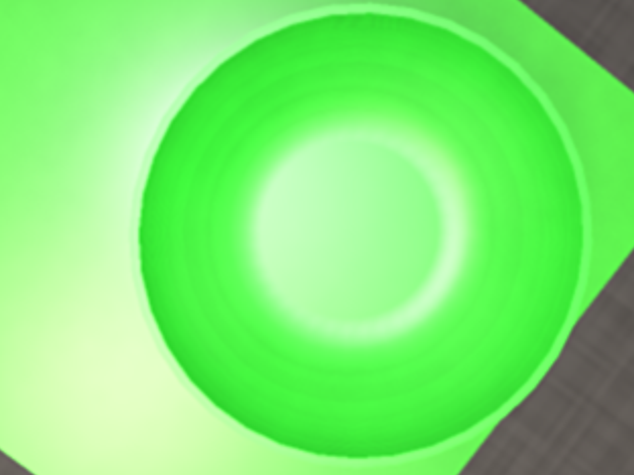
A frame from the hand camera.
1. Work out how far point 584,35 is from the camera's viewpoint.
0.382 meters
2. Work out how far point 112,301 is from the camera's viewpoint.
0.371 meters
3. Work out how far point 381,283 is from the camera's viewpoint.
0.377 meters
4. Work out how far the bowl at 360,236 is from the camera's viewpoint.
0.375 meters
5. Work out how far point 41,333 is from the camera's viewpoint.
0.369 meters
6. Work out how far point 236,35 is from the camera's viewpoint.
0.367 meters
